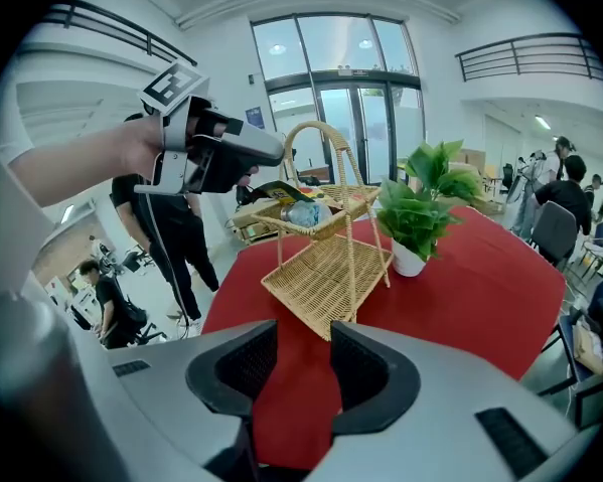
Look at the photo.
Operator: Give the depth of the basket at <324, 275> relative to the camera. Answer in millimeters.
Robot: The depth of the basket at <324, 275> is 379 mm.
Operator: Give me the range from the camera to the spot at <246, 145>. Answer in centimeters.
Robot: From the viewpoint of this photo, the spot at <246, 145> is 15.2 cm away.
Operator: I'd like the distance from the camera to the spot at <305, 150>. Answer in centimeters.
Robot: The estimated depth of the spot at <305, 150> from the camera is 291.3 cm.
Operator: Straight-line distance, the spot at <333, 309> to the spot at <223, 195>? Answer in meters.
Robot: The spot at <223, 195> lies at a distance from the spot at <333, 309> of about 3.389 m.
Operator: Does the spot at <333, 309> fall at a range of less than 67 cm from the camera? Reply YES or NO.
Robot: YES
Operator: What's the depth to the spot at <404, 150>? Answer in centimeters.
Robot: The estimated depth of the spot at <404, 150> from the camera is 285.6 cm.
